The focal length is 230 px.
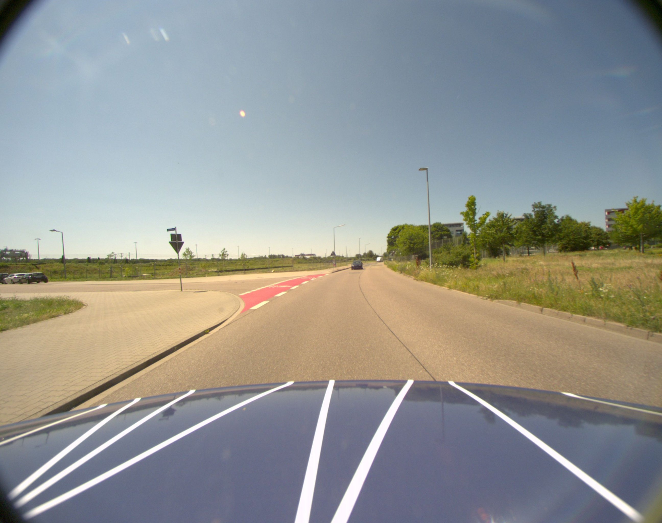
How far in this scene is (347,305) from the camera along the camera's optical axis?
28.5 feet

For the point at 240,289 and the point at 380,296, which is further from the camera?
the point at 240,289

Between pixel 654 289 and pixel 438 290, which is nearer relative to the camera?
pixel 654 289

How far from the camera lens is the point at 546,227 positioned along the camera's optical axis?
37291mm

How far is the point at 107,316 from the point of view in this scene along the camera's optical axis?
24.6ft

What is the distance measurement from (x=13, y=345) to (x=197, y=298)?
6.51 meters

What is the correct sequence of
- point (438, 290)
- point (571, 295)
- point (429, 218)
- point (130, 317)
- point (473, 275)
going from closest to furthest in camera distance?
1. point (571, 295)
2. point (130, 317)
3. point (438, 290)
4. point (473, 275)
5. point (429, 218)

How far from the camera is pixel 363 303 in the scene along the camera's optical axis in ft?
29.7

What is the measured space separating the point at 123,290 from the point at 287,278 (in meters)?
12.5

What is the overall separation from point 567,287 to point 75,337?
1377 centimetres

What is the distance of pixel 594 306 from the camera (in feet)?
19.2

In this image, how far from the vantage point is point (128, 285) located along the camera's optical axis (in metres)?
22.4

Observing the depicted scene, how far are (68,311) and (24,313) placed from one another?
8.07ft

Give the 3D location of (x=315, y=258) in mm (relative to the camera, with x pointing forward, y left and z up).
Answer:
(42593, 3147, 964)

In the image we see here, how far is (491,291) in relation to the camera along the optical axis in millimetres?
8816

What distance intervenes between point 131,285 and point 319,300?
2275 cm

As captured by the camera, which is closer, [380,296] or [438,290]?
[380,296]

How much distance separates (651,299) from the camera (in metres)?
5.81

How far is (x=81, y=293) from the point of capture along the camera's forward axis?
16905 millimetres

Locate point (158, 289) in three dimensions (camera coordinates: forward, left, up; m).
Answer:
(17.56, 13.13, -1.90)

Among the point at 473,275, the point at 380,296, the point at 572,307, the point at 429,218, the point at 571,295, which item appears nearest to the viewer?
the point at 572,307

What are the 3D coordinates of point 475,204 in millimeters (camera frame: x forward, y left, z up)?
(15801, -9758, 4043)

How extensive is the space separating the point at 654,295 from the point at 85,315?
16781 mm
